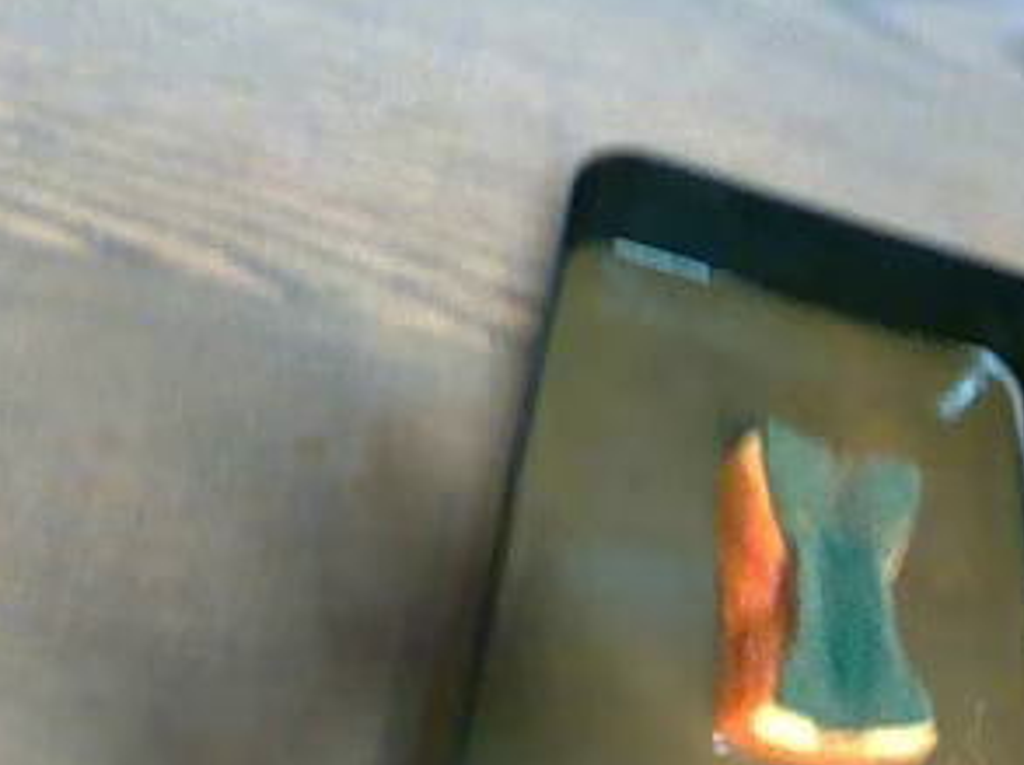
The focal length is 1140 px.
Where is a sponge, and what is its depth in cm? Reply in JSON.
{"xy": [826, 700], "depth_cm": 29.0}
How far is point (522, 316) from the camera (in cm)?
37.6
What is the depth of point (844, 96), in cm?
47.6
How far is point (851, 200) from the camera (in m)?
0.44
